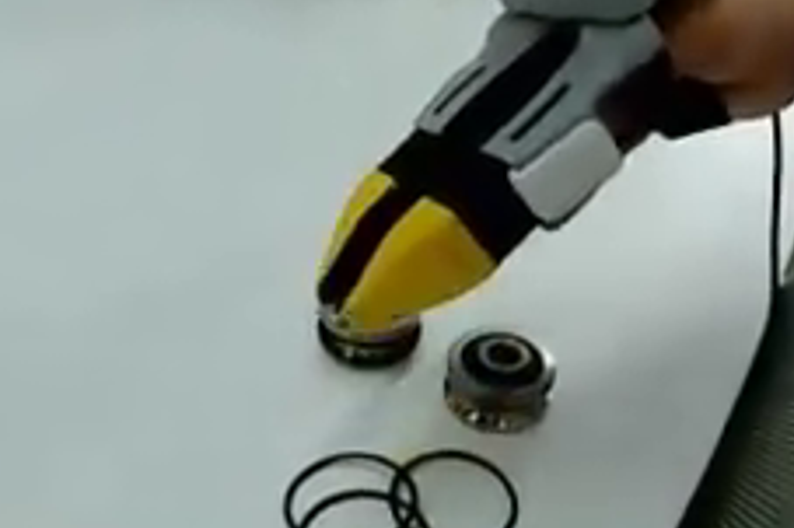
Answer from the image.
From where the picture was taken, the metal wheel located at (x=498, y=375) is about 26.2 centimeters away.
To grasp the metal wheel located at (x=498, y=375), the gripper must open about 4.0 centimeters.
